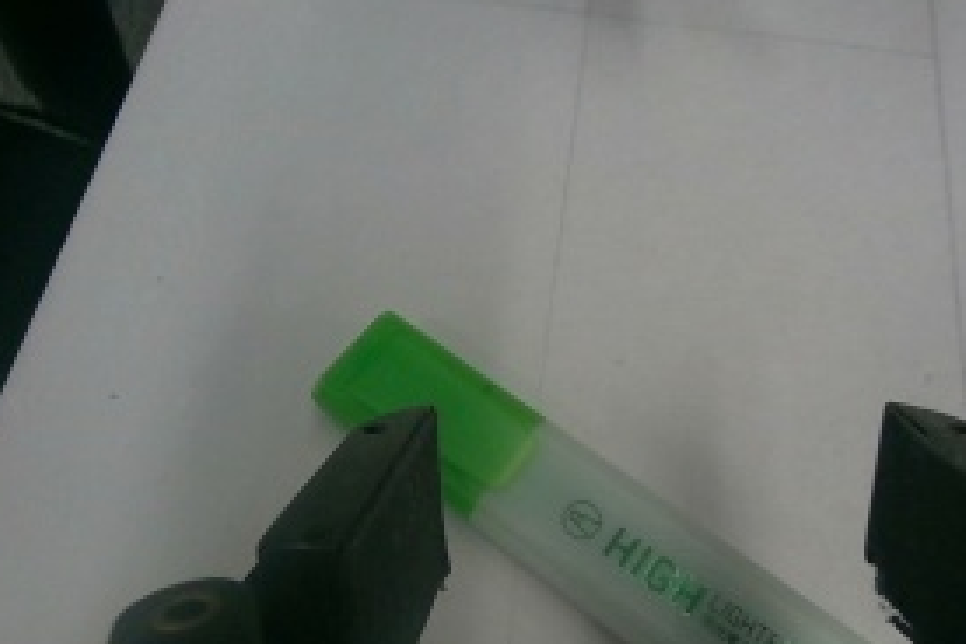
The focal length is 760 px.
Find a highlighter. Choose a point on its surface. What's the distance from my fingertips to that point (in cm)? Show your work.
Where the fingertips would meet: pixel (650, 460), depth ≈ 11.2 cm
Highlighter: pixel (645, 575), depth ≈ 13.3 cm
Forward = object depth − fingertip depth = 13.3 − 11.2 = 2.1 cm
Right of the fingertips ≈ 0.1 cm
Down from the fingertips ≈ 2.1 cm
Distance = √(forward² + right² + down²) = √(2.1² + 0.1² + 2.1²) = 3.0 cm
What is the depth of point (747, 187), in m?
0.182
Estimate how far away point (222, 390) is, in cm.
15.8
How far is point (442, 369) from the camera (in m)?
0.146
